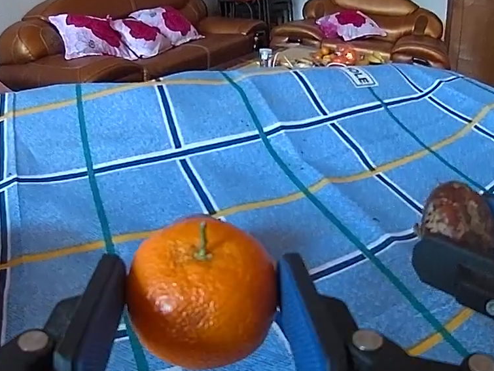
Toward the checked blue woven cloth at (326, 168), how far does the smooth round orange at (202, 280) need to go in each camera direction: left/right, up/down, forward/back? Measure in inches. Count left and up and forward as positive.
[-4.2, 1.0, 9.0]

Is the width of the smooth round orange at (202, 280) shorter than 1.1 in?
No.

